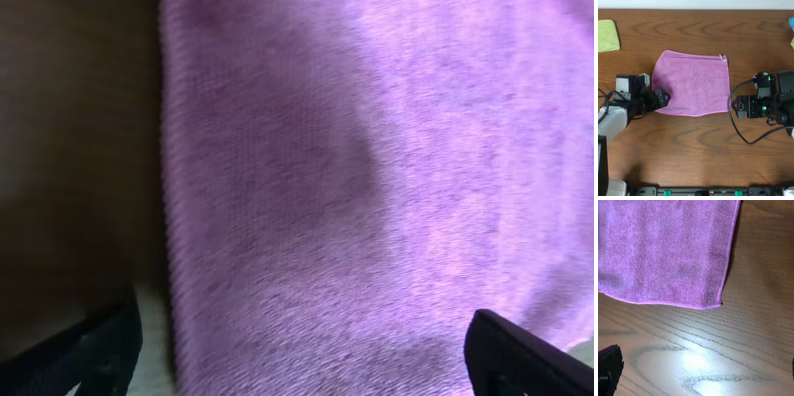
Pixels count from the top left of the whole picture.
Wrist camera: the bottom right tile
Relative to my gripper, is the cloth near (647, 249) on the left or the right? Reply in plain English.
To center on the cloth near (647, 249), the arm must translate left.
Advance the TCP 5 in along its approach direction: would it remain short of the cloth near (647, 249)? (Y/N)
Y.
